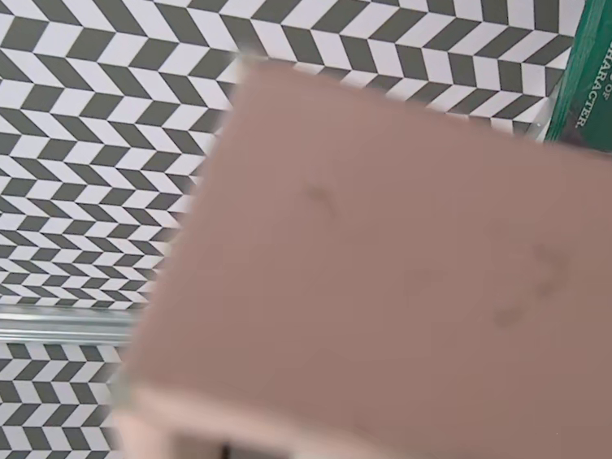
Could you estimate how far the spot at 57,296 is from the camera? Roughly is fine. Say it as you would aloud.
Sixty-four centimetres.

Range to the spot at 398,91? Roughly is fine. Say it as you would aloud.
Forty-one centimetres.

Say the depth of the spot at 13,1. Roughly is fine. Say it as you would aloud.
Thirty-four centimetres.

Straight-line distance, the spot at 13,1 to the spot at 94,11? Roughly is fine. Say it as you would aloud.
Five centimetres.

